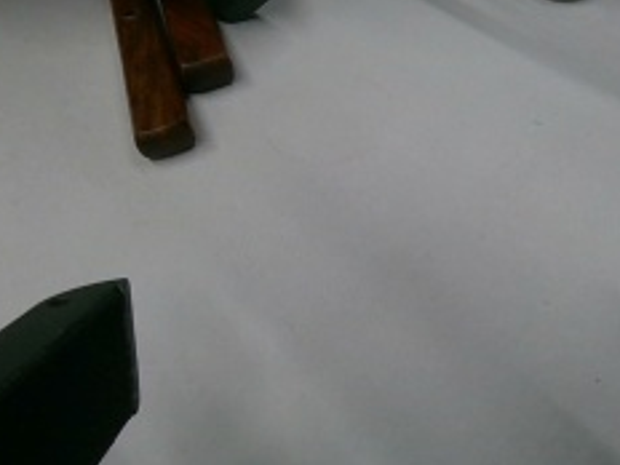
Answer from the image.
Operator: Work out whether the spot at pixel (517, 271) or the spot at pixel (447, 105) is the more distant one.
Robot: the spot at pixel (447, 105)
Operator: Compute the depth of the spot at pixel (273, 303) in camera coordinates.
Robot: approx. 13.5 cm
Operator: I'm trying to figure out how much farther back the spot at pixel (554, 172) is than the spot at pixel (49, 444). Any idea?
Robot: approx. 8.1 cm
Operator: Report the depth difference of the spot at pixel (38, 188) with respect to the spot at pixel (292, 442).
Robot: approx. 5.3 cm
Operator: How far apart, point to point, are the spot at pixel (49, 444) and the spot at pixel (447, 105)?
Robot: approx. 13.8 cm
